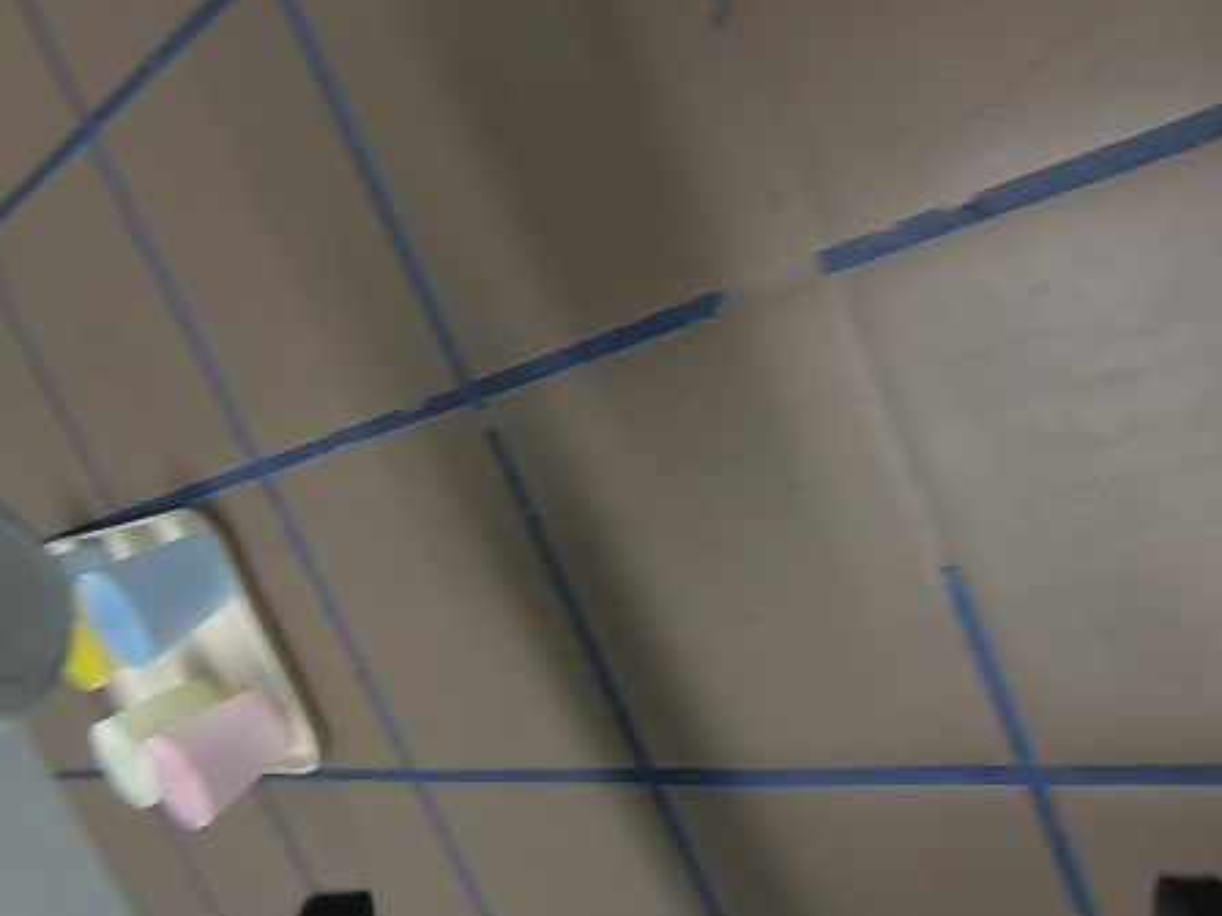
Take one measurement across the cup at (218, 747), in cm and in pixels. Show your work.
Real span ≈ 6.2 cm
Edge pixels: (202, 714), (240, 790)
Span in pixels = sqrt((240 - 202)^2 + (790 - 714)^2) = 85 px
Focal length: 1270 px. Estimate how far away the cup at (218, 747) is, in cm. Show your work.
Distance from the camera = focal length * real span / span in pixels = 1270 * 6.2 / 85 = 92.6 cm
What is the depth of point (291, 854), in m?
1.073
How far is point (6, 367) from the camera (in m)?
1.020
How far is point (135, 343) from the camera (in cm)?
87.3
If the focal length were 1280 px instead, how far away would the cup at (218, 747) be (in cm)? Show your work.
Distance from the camera = focal length * real span / span in pixels = 1280 * 6.2 / 85 = 93.4 cm
